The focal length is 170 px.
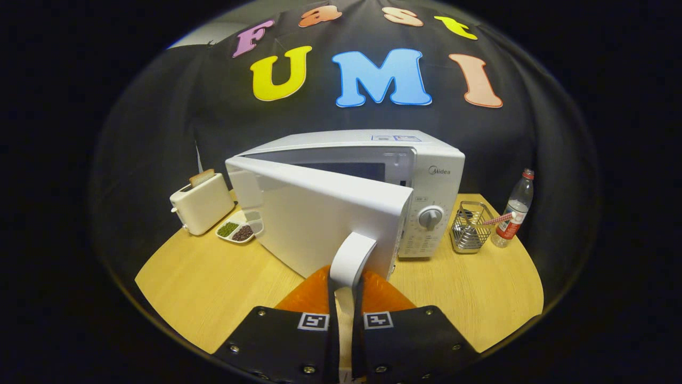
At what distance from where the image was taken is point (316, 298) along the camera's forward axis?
86 mm

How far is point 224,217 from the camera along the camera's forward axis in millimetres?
531

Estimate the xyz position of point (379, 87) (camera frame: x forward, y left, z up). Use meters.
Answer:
(0.481, -0.113, 0.443)

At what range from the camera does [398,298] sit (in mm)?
83

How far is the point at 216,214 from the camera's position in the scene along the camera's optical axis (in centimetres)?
48.1

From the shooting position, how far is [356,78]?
0.481 m

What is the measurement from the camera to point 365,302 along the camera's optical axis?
0.269ft

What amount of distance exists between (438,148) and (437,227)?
14.1 centimetres

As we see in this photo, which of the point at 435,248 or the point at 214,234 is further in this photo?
the point at 214,234

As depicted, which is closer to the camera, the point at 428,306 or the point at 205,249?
the point at 428,306

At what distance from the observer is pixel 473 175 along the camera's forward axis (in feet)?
1.626

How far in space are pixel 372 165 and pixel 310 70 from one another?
62.2 centimetres

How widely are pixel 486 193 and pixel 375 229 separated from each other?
25.28 inches

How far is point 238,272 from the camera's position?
0.302 m

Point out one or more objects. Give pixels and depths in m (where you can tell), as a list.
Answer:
- toaster [201, 205]: 0.415 m
- bottle [518, 207]
- door handle [351, 258]: 0.109 m
- wire basket [470, 229]
- microwave [426, 176]: 0.204 m
- snack dish [237, 226]: 0.467 m

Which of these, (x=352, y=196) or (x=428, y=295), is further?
(x=428, y=295)

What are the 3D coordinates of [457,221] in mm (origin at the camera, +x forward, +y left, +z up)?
(342, -256, -58)

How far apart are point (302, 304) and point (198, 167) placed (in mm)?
1095
